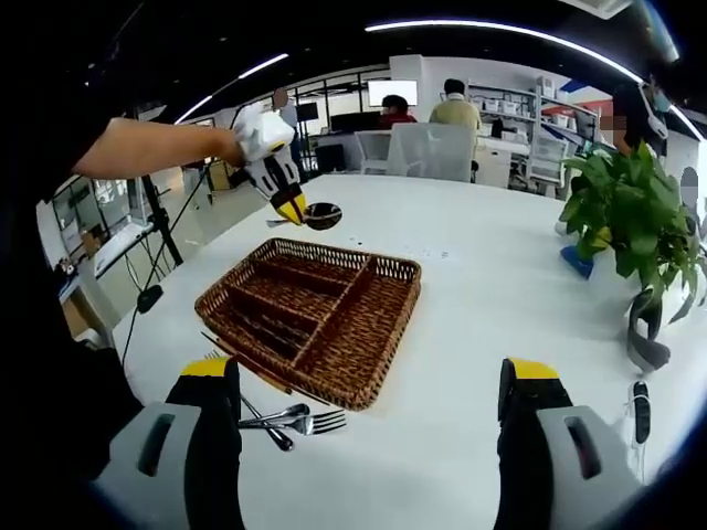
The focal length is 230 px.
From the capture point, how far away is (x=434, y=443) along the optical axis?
201 mm

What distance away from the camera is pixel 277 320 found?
0.363 metres

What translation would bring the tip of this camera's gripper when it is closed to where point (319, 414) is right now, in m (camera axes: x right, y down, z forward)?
(-0.070, 0.143, 0.113)

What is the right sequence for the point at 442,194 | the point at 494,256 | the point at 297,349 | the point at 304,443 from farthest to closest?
the point at 442,194 > the point at 494,256 > the point at 297,349 > the point at 304,443

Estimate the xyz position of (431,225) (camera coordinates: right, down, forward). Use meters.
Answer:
(0.180, -0.088, 0.627)

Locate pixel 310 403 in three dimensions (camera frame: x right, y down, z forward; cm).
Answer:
(-7.2, 19.0, 25.3)

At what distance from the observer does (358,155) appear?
4.351 metres

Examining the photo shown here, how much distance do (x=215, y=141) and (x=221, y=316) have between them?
317 millimetres

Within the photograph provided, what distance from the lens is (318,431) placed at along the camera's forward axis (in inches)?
8.82

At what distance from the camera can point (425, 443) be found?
0.665ft

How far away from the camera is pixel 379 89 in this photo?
2.461m

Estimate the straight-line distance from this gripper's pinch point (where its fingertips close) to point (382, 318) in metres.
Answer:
0.238

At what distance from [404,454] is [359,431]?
6.3cm

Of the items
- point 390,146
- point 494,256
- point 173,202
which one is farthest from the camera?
point 173,202

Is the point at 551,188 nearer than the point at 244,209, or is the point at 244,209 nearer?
the point at 551,188

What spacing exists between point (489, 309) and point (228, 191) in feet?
18.615

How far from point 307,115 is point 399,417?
4.799m

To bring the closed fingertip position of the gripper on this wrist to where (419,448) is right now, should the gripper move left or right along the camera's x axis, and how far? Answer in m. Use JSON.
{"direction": "right", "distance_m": 0.050}

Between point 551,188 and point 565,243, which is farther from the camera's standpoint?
point 551,188

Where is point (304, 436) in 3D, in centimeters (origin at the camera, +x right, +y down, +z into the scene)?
(-7.7, 22.2, 21.8)

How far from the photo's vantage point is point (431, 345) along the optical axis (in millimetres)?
323

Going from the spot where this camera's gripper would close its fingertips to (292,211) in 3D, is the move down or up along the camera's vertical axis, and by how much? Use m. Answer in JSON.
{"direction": "up", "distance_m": 0.128}

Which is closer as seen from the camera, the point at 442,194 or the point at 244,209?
the point at 442,194

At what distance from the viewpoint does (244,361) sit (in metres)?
0.302

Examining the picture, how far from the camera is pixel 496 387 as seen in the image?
246 millimetres

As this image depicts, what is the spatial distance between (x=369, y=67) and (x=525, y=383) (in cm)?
658.0

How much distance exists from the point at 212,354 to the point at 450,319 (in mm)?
414
